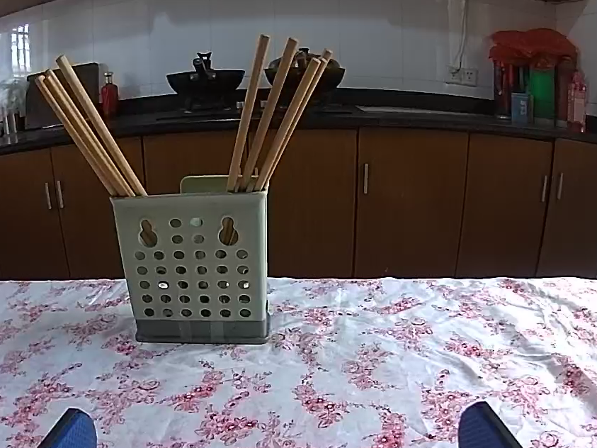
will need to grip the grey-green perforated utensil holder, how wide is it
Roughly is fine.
125 mm
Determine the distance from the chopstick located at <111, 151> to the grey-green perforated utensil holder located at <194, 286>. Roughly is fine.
134 mm
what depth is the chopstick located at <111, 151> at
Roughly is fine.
317 mm
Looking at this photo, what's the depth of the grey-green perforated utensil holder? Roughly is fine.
373 mm
